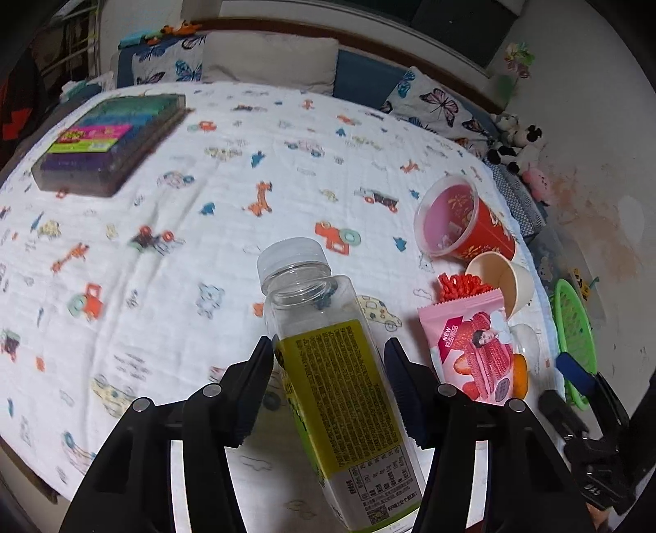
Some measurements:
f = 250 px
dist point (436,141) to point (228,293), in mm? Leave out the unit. 537
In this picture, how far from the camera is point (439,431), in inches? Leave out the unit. 2.5
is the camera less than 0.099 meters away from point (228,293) no
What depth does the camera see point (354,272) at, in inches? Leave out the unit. 8.7
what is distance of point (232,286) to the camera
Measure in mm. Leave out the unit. 186
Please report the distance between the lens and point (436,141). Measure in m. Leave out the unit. 0.469
